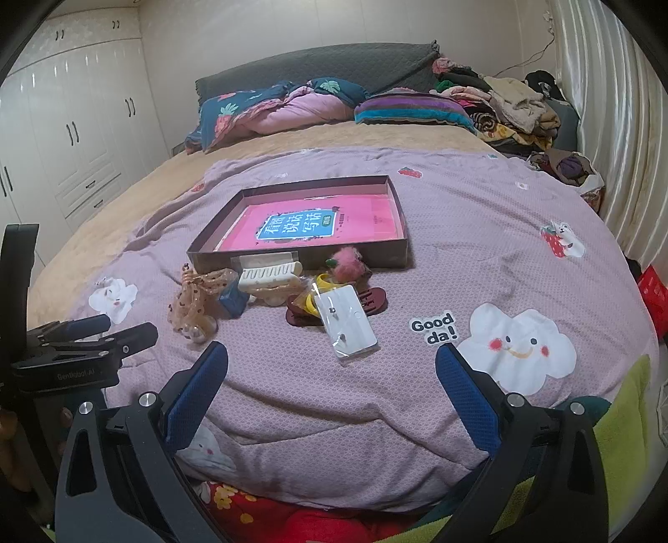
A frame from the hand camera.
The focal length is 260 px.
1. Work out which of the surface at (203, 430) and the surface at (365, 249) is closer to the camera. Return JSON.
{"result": "surface at (203, 430)"}
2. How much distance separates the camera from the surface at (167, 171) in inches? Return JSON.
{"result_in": 44}
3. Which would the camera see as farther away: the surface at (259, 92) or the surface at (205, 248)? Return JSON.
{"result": "surface at (259, 92)"}
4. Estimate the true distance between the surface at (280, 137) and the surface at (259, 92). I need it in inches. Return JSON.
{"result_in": 18}
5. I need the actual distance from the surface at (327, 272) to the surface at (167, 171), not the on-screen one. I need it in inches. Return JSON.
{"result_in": 54}
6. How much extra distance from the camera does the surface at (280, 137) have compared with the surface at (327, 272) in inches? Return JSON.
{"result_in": 33}
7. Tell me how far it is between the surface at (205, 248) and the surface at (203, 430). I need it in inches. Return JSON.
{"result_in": 11}
